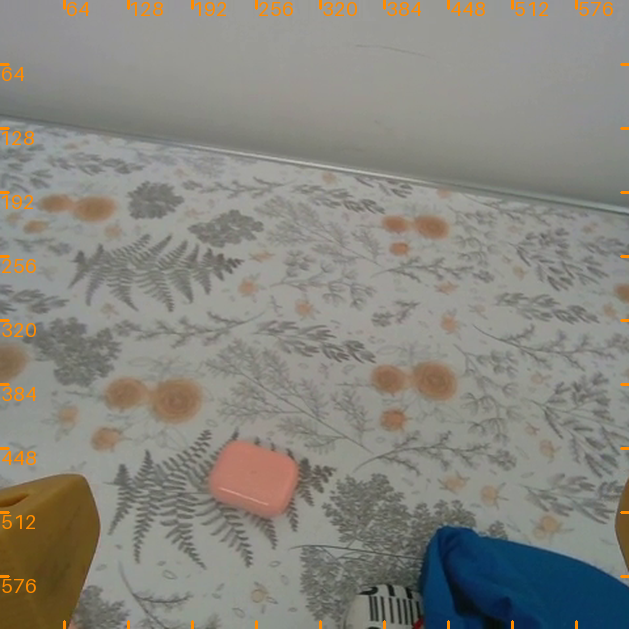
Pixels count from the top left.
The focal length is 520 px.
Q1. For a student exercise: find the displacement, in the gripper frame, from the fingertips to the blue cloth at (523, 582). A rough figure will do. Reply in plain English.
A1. For the tool tip to get to the blue cloth at (523, 582), move it 11 cm right, 22 cm down and 14 cm forward.

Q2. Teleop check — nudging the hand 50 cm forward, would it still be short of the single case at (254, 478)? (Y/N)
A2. N

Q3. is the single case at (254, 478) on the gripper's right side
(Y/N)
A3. N

